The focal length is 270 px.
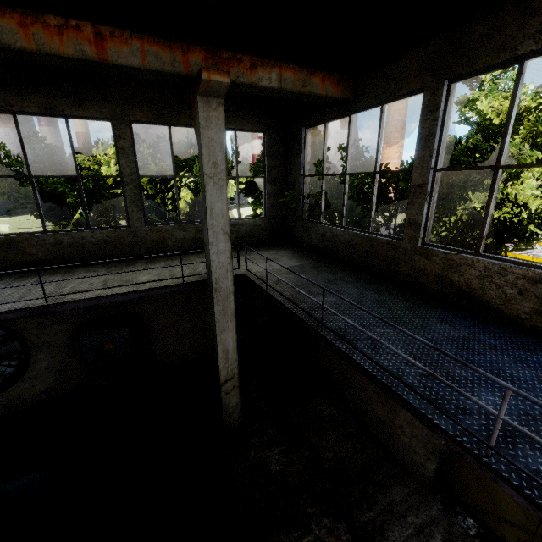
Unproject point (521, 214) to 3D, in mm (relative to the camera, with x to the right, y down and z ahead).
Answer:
(7878, -1773, 8531)

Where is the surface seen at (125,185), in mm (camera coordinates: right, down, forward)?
(-3775, -2234, 7043)

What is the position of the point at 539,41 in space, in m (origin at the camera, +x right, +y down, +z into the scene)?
(3.22, -2.75, 3.25)

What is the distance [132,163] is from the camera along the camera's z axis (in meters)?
6.98

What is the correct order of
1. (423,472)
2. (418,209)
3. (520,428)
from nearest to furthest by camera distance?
(520,428), (418,209), (423,472)

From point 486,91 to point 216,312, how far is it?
11741mm

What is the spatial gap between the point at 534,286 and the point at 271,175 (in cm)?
702

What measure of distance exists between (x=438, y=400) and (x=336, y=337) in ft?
4.49

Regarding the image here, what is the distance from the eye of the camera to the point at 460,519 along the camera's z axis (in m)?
5.15

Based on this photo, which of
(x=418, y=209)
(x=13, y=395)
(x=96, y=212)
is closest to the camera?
(x=418, y=209)

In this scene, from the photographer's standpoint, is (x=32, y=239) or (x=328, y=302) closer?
(x=328, y=302)

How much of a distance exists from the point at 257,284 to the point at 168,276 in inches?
85.5

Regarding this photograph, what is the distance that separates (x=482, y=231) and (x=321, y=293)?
2.72 meters

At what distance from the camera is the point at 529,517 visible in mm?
4336

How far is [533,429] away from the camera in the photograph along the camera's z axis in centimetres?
234

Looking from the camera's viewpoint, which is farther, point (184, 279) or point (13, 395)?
point (13, 395)

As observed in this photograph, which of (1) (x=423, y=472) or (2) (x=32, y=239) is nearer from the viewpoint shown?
(1) (x=423, y=472)

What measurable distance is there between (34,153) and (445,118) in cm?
2242

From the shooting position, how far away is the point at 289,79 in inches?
205

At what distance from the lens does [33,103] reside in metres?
5.88

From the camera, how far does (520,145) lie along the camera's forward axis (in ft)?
32.1

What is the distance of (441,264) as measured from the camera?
470 centimetres

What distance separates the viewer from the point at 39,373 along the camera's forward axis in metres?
7.34
